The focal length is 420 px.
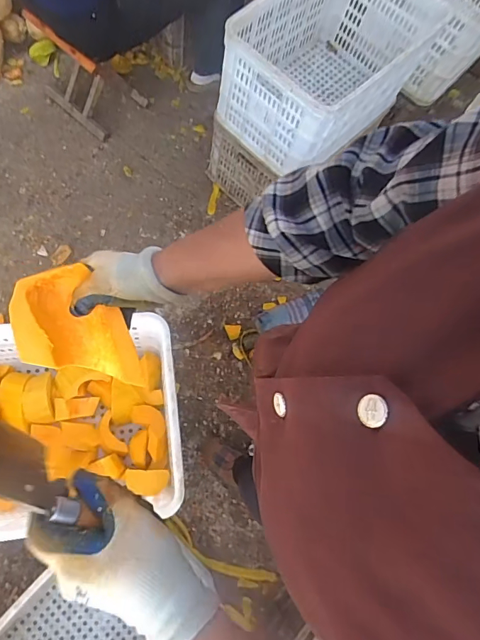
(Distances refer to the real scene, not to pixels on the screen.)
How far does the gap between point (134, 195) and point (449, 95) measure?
1270 millimetres

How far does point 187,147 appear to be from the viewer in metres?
1.60

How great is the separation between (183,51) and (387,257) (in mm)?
1536

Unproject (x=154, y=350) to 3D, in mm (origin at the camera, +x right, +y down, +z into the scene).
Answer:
(-202, 70, 947)

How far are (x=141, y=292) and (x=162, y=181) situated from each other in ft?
4.05

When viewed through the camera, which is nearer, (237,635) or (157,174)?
(237,635)

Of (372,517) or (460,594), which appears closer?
(460,594)

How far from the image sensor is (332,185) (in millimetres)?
369

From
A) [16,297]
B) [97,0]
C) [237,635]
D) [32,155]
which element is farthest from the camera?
[32,155]

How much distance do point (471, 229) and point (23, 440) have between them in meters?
0.35

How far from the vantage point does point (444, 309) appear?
8.94 inches

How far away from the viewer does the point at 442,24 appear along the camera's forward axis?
115.8 cm

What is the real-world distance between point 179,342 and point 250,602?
782mm

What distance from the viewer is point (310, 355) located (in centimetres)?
30.4

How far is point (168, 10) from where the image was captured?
1.25m

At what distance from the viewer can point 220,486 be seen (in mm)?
1267

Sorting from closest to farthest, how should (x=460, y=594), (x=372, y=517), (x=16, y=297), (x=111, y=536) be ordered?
(x=460, y=594), (x=372, y=517), (x=111, y=536), (x=16, y=297)

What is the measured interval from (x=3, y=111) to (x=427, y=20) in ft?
4.73

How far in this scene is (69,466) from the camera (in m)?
0.89

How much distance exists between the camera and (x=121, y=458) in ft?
3.07

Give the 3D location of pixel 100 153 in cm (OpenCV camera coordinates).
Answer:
(-54.0, -63.3, 153.9)

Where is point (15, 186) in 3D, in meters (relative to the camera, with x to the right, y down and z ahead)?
(-0.831, -0.491, 1.449)

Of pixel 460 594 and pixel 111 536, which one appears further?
pixel 111 536
